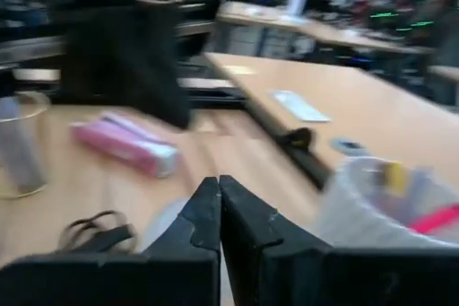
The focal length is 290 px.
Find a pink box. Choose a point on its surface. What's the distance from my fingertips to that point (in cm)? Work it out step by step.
Where the fingertips would meet: at (217, 195), depth ≈ 10.9 cm
Pink box: at (111, 135), depth ≈ 42.2 cm
Ahead = object depth - fingertip depth = 42.2 - 10.9 = 31.3 cm
Right of the fingertips ≈ -12.1 cm
Down from the fingertips ≈ -3.3 cm
Total distance = √(ahead² + right² + down²) = √(31.3² + (-12.1)² + (-3.3)²) = 33.7 cm
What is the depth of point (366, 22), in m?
3.071
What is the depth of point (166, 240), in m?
0.063
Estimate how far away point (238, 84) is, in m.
0.836
